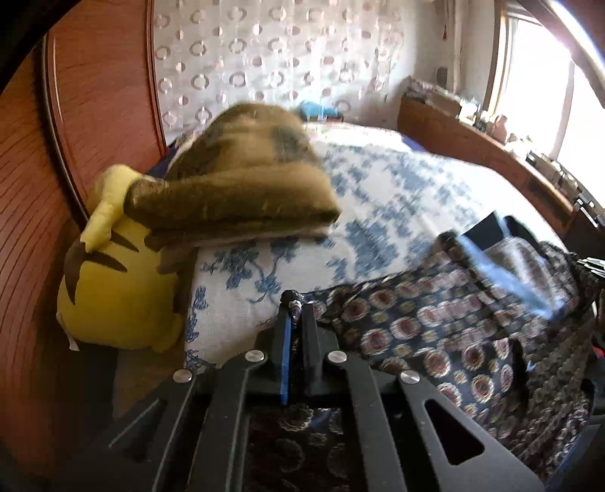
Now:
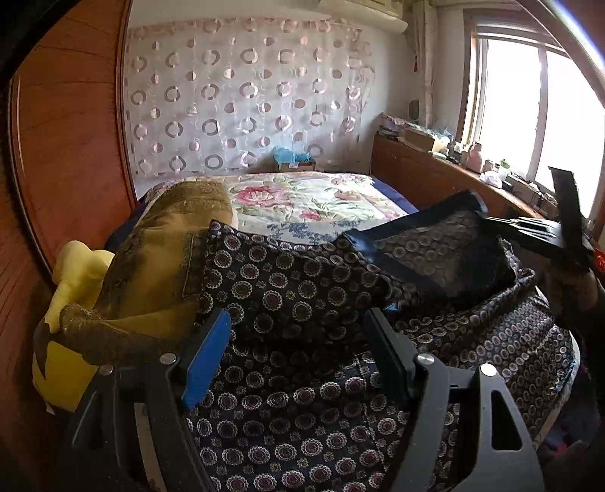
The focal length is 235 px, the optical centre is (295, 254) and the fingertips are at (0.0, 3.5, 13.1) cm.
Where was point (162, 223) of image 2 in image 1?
[240, 122]
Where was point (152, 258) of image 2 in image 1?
[240, 141]
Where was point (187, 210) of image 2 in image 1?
[259, 118]
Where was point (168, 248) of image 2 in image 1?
[255, 136]
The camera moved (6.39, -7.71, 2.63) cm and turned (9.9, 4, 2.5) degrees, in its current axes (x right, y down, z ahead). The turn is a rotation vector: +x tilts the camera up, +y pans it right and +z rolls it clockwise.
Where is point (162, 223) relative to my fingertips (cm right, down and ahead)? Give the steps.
In image 1: (240, 122)
Lens distortion: too large to triangulate
Estimated depth ~ 24.8 cm
Right of the camera ~ -16.0 cm
Down from the camera ~ -3.8 cm
Offset = (right, down, depth) - fingertips = (-16.0, -3.8, 24.8) - (0.0, 3.5, 13.1) = (-16.0, -7.3, 11.7) cm
Between the fingers? no
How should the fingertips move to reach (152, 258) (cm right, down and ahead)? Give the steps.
In image 1: (240, 141)
Lens distortion: too large to triangulate
Estimated depth ~ 19.7 cm
Right of the camera ~ -13.9 cm
Down from the camera ~ 0.4 cm
Offset = (right, down, depth) - fingertips = (-13.9, 0.4, 19.7) - (0.0, 3.5, 13.1) = (-13.9, -3.1, 6.6) cm
Between the fingers? no
